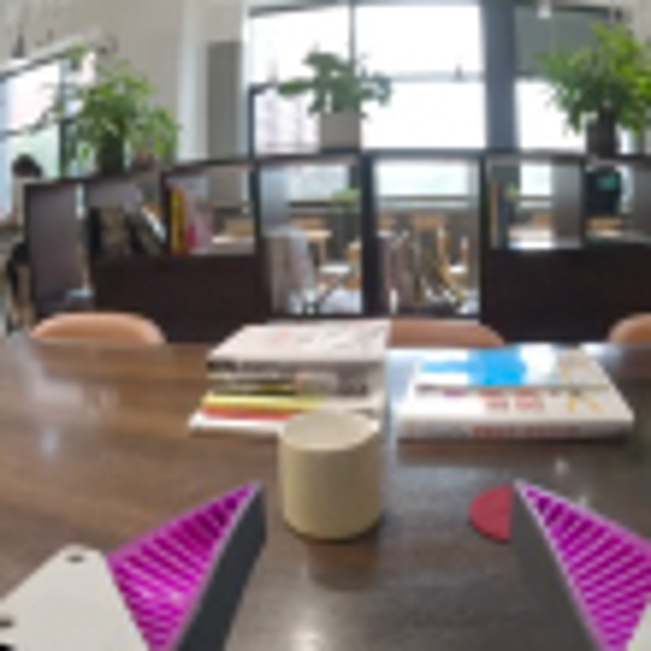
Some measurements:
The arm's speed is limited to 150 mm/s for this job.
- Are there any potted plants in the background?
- Yes, there are.
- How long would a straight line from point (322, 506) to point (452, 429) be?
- 0.23 m.
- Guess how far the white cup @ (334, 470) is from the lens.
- 0.40 m.
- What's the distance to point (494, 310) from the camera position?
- 1.68 m.
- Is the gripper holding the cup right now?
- No, the cup is standing on the table and the fingers are not touching it.
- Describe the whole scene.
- A pale cup stands on a dark wooden table in front of two piles of books, with a red round item to its right. The gripper's two fingers, with bright magenta ribbed surfaces, reach in from the bottom corners. Behind the table are some chairs, a dark shelf unit topped with green plants, and large bright windows.
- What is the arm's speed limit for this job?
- 150 mm/s
